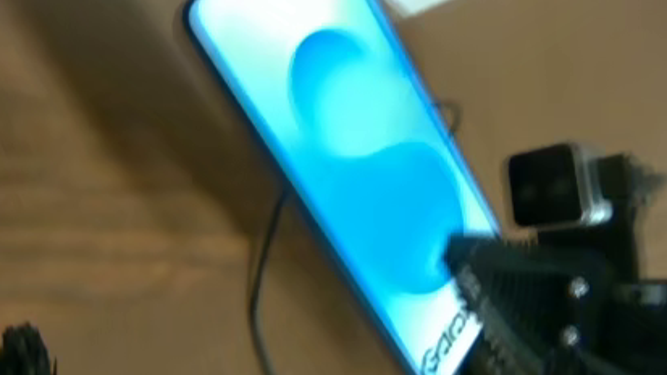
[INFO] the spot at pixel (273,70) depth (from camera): 0.158 m
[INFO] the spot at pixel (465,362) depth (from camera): 0.211 m
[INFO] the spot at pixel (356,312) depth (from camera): 0.468 m
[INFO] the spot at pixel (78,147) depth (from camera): 0.245 m
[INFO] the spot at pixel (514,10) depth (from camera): 0.810 m
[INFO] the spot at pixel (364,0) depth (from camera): 0.178 m
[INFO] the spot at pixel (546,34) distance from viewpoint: 0.790 m
